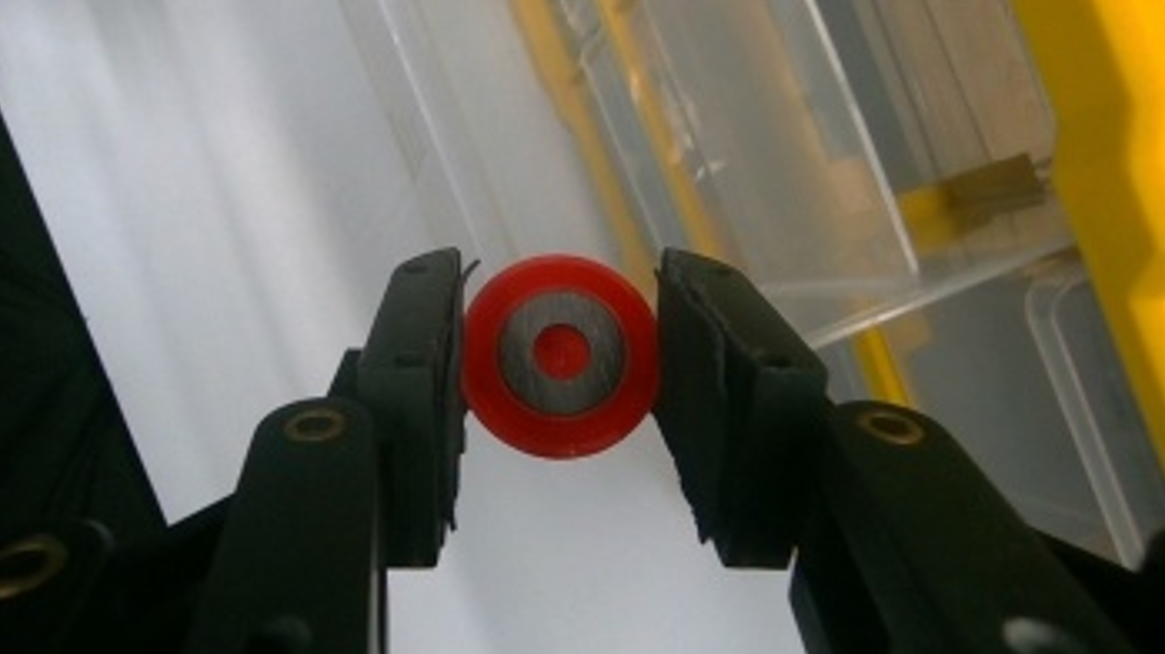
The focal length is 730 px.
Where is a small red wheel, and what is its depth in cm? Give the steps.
Pixel: (559, 382)
Edge pixels: (559, 258), (559, 455)
Apparent size = 455 - 258 = 197 px
Physical size ~ 2.5 cm
Distance = focal length * physical size / apparent size = 730 * 2.5 / 197 = 9.3 cm
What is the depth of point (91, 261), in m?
0.392
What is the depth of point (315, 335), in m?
0.404
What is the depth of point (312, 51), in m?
0.406
